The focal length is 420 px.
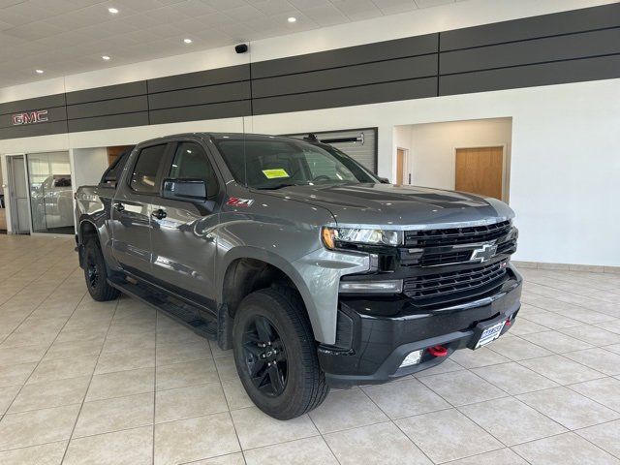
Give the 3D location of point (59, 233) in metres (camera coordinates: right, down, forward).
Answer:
(-6.14, 0.04, 10.27)

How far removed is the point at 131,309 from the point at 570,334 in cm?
399

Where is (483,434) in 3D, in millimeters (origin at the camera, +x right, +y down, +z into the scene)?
(864, 1004, 2080)

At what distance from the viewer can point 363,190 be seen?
2.32 m

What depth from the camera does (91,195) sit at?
4160 millimetres

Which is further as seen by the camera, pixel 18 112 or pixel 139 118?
pixel 18 112

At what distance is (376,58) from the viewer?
6.62m

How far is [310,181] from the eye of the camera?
2645mm

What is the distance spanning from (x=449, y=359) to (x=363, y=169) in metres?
1.54

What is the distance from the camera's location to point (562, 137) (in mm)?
5742

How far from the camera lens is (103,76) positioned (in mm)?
9297

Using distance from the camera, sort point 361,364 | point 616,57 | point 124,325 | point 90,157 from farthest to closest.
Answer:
point 90,157
point 616,57
point 124,325
point 361,364

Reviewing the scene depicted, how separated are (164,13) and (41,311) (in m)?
4.56

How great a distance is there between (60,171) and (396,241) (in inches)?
421

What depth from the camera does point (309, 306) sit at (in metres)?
1.86

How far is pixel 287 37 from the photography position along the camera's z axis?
7254 mm

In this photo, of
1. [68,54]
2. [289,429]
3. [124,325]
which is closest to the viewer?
[289,429]

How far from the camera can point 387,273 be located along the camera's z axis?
1797 mm

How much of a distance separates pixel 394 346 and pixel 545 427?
1071 mm

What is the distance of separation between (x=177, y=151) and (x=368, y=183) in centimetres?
139

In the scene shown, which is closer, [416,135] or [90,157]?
[416,135]

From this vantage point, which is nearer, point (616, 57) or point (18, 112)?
point (616, 57)

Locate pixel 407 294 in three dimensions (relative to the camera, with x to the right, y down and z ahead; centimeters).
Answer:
(43, 27, 184)
